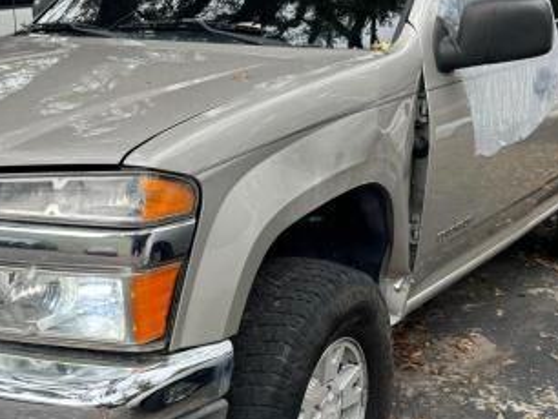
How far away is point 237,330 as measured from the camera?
6.97ft

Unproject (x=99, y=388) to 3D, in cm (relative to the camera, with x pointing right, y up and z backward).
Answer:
(-37, -37, -182)

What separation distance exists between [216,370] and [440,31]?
154cm

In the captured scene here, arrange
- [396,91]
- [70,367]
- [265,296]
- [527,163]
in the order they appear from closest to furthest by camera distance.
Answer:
[70,367] < [265,296] < [396,91] < [527,163]

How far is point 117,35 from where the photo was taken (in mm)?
3202

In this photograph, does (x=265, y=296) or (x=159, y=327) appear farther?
(x=265, y=296)

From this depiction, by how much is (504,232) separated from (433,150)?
3.68 feet

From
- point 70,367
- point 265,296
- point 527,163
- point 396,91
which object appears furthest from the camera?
point 527,163

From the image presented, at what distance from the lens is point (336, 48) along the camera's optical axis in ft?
9.50

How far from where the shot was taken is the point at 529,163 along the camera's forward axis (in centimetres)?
393

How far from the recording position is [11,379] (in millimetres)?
1845

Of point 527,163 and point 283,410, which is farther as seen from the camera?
point 527,163

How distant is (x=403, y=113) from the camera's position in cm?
283

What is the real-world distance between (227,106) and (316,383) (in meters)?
0.78

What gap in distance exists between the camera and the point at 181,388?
1.90m

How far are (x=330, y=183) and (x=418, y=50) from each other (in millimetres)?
708

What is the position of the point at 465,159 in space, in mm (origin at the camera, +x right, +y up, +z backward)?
(652, 173, -3255)

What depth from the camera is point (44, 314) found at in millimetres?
1906

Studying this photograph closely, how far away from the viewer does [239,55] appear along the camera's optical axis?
2774 millimetres

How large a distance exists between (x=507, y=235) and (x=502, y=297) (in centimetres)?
85

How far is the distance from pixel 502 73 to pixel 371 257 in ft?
3.34

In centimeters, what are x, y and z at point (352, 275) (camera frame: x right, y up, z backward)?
(20, -19, -252)
